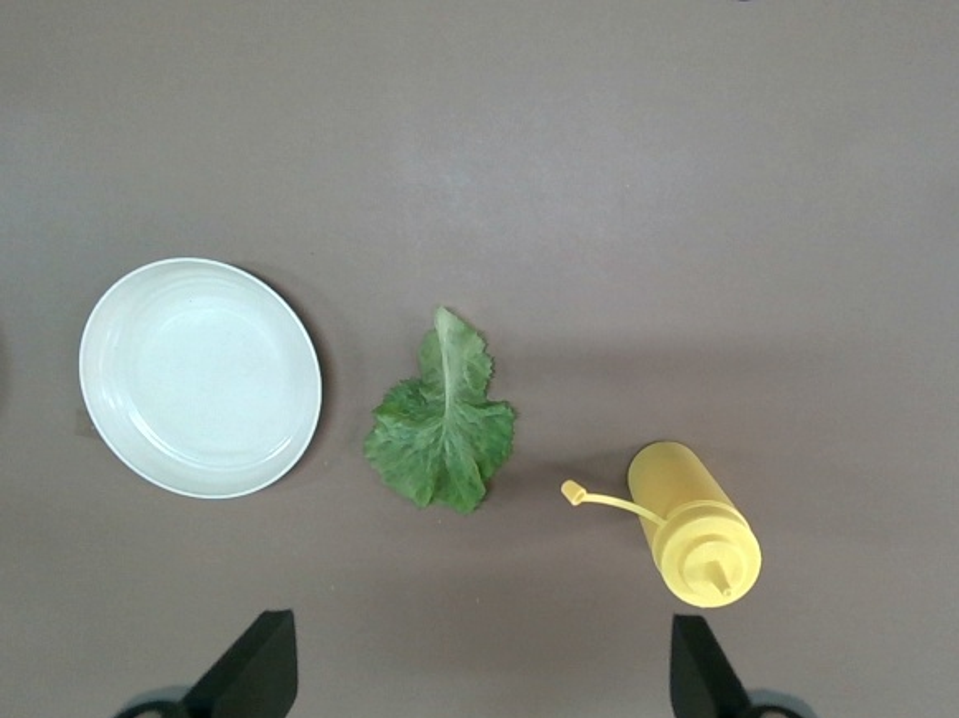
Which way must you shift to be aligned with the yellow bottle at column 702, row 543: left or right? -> Right
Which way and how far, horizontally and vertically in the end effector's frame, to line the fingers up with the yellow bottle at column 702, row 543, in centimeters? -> Right by 11.5 centimeters / down by 5.2 centimeters
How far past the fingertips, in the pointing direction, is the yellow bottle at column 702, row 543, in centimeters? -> 21.3 centimeters
